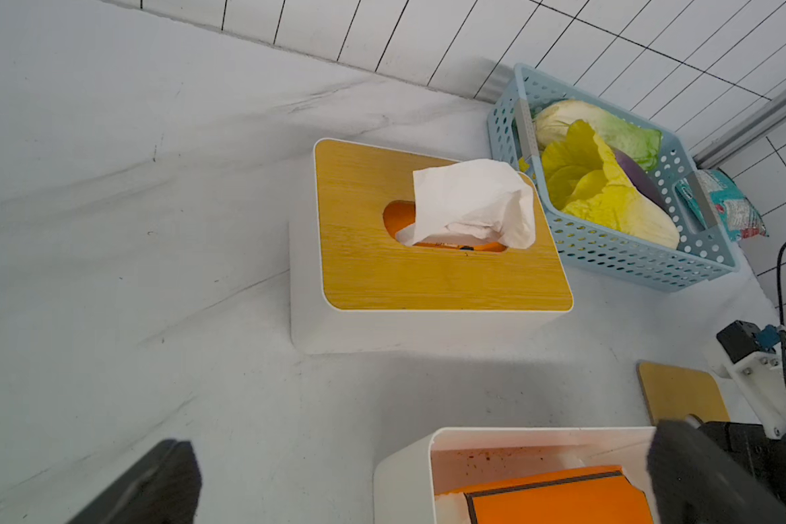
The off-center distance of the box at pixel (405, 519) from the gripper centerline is 4 mm to the right.
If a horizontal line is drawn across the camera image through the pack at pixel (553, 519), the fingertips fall above it.
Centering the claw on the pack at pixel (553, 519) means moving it 96 mm to the right and 204 mm down.
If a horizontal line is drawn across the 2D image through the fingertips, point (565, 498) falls below it.
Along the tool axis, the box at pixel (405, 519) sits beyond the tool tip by 97 mm.
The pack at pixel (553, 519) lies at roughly 280 mm from the camera.
